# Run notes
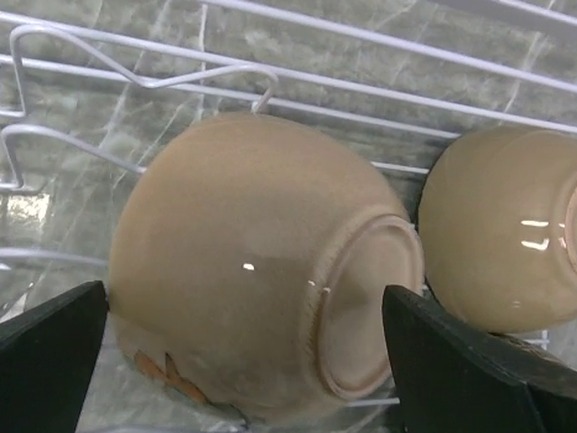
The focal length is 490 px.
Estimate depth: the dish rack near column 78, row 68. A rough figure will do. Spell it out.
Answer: two hundred sixteen millimetres
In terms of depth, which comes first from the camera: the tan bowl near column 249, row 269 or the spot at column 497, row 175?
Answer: the tan bowl near column 249, row 269
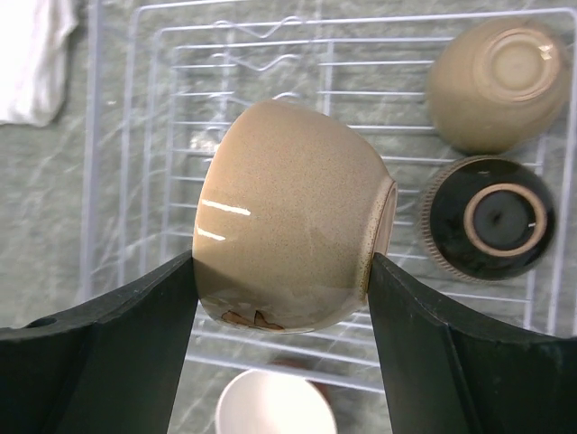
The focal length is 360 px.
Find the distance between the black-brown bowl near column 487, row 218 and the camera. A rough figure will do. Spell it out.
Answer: two hundred fifty-eight millimetres
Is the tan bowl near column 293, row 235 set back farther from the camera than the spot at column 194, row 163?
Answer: no
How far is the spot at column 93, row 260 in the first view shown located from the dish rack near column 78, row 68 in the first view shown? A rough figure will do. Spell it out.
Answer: eighty-six millimetres
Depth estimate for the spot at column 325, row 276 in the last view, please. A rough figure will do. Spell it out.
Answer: one hundred twenty-eight millimetres
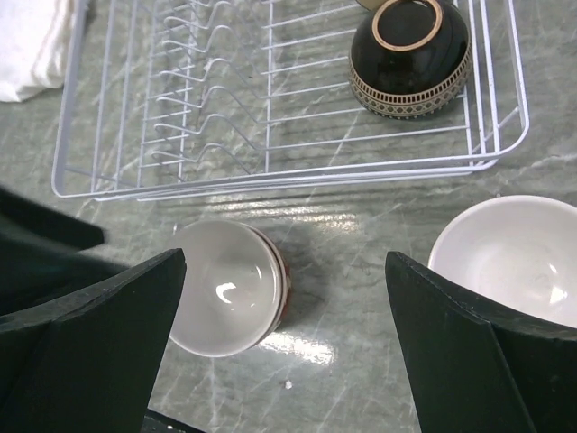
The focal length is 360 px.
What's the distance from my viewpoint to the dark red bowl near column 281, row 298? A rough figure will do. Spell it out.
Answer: two hundred ninety-six millimetres
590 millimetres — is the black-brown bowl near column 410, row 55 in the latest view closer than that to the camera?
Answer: yes
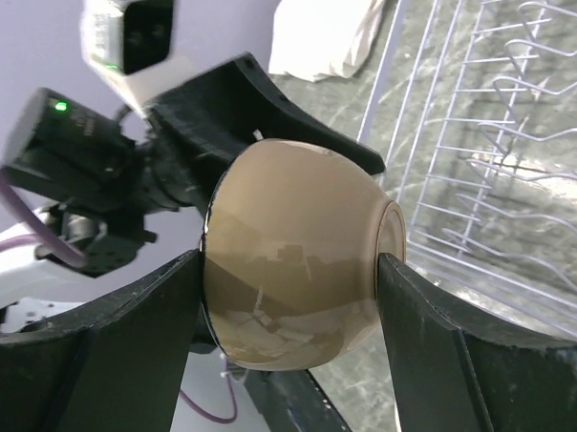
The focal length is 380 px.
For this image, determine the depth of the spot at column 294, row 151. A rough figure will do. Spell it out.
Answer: one hundred fifty-seven millimetres
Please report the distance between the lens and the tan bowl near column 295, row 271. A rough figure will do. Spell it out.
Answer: one hundred thirty-seven millimetres
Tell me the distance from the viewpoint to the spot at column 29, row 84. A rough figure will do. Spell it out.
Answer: six hundred seven millimetres
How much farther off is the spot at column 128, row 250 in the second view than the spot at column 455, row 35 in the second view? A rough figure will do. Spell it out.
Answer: ninety-one millimetres
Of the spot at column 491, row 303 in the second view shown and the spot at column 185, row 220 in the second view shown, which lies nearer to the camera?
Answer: the spot at column 491, row 303 in the second view shown
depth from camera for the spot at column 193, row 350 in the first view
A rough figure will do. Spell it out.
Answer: one hundred thirty-six millimetres
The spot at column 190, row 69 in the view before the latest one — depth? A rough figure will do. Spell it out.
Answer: four hundred sixty millimetres
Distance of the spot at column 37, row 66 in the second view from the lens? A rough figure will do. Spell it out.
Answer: four hundred twelve millimetres
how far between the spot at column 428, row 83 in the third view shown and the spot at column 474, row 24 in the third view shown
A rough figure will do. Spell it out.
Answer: one hundred seventeen millimetres
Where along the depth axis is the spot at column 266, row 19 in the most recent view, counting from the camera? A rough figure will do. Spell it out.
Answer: seven hundred thirty-four millimetres
